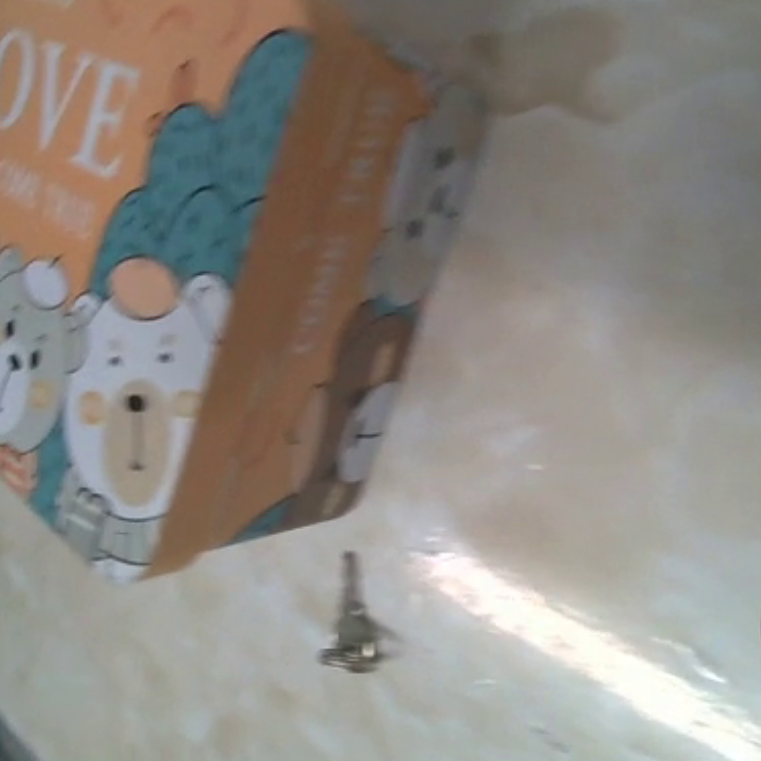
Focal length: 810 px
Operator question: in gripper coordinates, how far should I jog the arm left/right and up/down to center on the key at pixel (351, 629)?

0.4 cm left; 10.5 cm down

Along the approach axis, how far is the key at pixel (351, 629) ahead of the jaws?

roughly 8.7 cm

